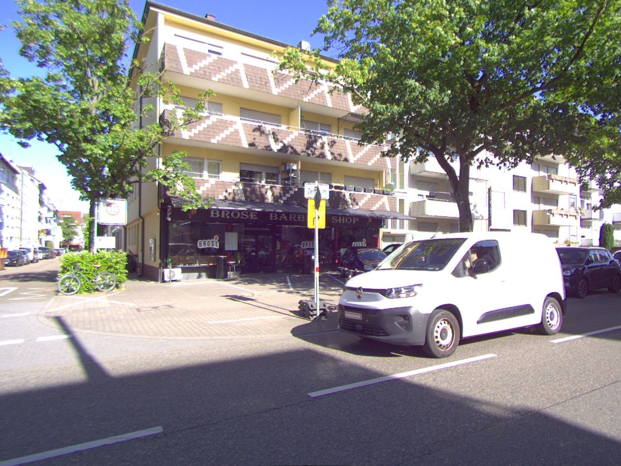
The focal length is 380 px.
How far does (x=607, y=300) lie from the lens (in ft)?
36.3

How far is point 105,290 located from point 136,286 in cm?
172

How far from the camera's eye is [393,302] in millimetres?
5467

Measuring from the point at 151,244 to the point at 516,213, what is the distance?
96.7 feet

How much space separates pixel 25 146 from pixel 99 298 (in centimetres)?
864

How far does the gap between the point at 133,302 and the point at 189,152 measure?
9691 mm

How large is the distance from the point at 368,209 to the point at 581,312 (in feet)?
43.3

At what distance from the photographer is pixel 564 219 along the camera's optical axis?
33.1 m

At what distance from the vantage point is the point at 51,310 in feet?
30.6

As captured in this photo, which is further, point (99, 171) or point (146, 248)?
point (146, 248)

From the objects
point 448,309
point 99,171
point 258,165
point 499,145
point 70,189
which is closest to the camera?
point 448,309

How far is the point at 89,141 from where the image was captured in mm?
14639

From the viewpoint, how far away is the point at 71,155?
1460 centimetres

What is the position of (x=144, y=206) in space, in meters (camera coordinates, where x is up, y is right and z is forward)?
(1.32, -8.60, 19.87)

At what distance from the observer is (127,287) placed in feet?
49.5

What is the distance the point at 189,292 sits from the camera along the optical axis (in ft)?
41.2

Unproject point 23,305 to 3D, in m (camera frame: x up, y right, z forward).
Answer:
(-1.93, -7.99, 10.69)

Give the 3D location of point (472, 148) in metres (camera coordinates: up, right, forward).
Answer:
(2.44, 4.91, 11.53)

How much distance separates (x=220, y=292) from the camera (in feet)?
40.9

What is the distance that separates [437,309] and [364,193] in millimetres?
16808

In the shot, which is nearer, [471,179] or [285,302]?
[285,302]

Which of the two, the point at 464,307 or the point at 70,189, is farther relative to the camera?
the point at 70,189

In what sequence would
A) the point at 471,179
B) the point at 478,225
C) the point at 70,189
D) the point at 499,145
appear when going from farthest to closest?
1. the point at 478,225
2. the point at 471,179
3. the point at 70,189
4. the point at 499,145
